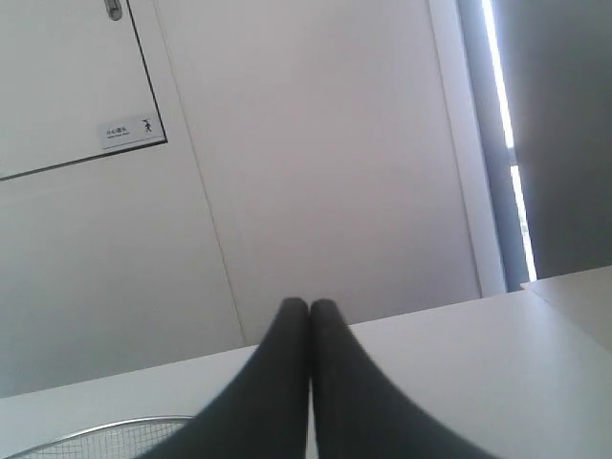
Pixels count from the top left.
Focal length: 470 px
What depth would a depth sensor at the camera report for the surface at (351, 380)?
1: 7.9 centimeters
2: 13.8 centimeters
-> 1
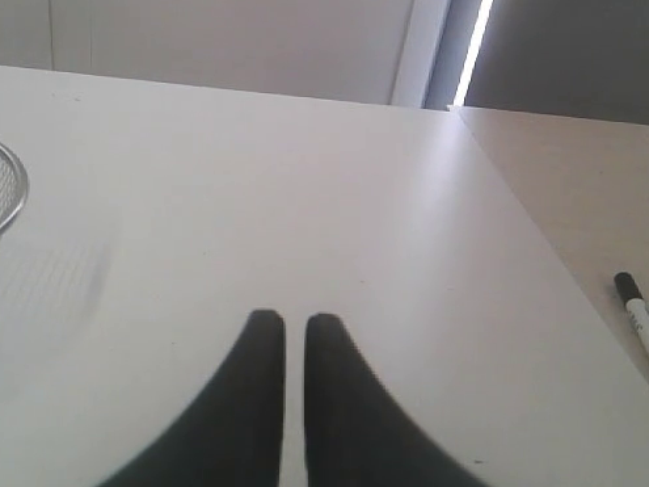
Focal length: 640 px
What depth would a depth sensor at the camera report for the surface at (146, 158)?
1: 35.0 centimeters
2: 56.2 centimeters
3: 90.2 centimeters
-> 2
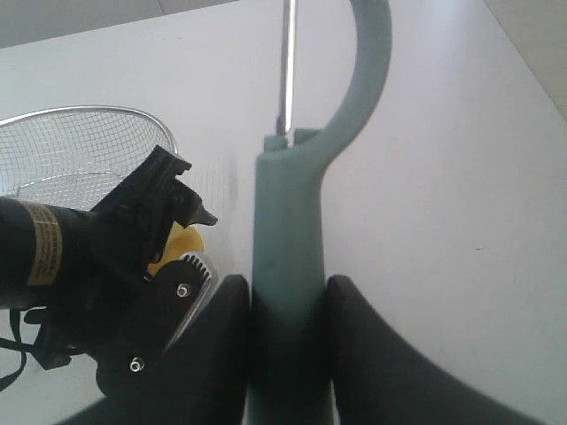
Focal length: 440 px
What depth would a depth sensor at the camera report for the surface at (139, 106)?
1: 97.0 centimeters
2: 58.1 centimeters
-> 2
